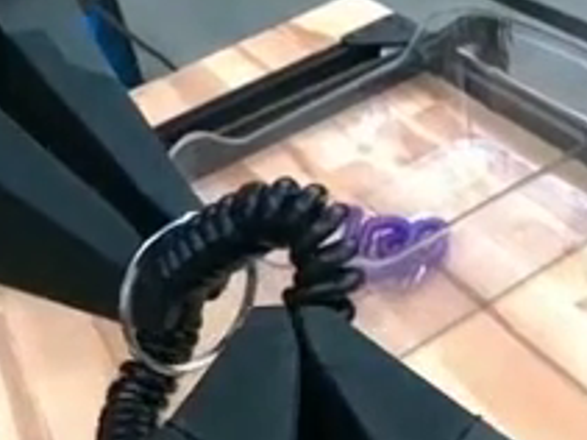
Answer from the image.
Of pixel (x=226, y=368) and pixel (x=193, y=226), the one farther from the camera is pixel (x=193, y=226).
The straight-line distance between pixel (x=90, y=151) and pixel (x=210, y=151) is 58.9 centimetres.
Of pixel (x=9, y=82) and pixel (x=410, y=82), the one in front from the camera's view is pixel (x=9, y=82).
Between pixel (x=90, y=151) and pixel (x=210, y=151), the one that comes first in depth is pixel (x=90, y=151).
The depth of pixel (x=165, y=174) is 14.0 centimetres.
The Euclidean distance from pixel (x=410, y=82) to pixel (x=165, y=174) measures 66.6 centimetres.
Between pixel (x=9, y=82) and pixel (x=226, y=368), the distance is 8.2 centimetres.
